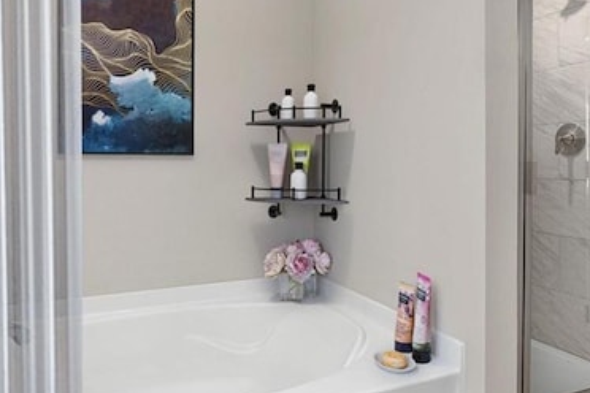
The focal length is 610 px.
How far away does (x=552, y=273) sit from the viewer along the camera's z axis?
2460 millimetres

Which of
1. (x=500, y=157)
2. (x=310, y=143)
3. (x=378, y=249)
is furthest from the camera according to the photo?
(x=310, y=143)

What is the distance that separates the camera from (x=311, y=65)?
2.93m

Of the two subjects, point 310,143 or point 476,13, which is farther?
point 310,143

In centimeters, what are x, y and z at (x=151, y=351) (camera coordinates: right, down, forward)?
(-58, 63, 253)

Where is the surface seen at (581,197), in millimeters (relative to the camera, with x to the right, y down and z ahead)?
(1233, 1, 2514)

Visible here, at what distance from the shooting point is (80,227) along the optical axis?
4.22 ft

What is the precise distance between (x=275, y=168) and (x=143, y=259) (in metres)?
0.67

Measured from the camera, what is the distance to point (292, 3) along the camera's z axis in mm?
2905

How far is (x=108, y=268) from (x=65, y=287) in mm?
1360

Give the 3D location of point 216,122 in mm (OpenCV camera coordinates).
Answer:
(-338, -321, 2765)

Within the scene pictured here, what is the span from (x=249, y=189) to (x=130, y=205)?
1.70ft

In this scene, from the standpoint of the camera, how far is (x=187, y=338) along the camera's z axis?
8.53ft

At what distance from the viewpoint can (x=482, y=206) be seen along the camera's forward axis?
1.74m

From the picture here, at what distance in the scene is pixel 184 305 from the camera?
2.69 metres

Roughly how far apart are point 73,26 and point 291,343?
1.63m

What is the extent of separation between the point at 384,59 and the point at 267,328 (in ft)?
4.01

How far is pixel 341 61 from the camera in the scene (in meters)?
2.65

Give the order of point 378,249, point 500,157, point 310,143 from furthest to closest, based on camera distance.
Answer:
point 310,143 > point 378,249 > point 500,157

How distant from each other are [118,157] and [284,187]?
72cm

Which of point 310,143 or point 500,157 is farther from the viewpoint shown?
point 310,143

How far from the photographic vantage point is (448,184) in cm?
192

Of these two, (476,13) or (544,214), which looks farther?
(544,214)
